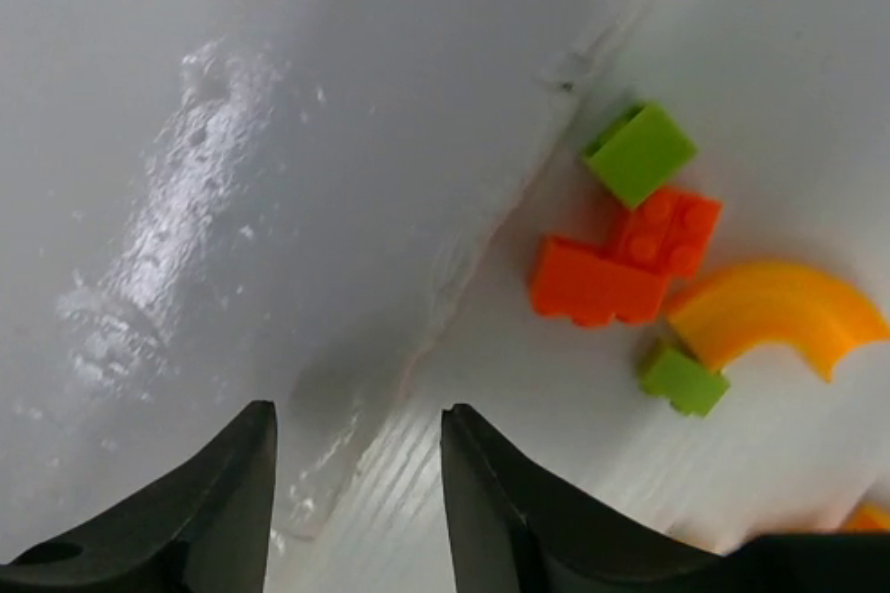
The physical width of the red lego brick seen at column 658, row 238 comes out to 1.7 cm.
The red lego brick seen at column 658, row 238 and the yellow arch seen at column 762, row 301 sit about 2.7 cm from each other.
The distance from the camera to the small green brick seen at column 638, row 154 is 13.1 cm.
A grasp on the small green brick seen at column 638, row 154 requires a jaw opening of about 1.6 cm.
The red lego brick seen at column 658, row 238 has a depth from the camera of 13.7 cm.
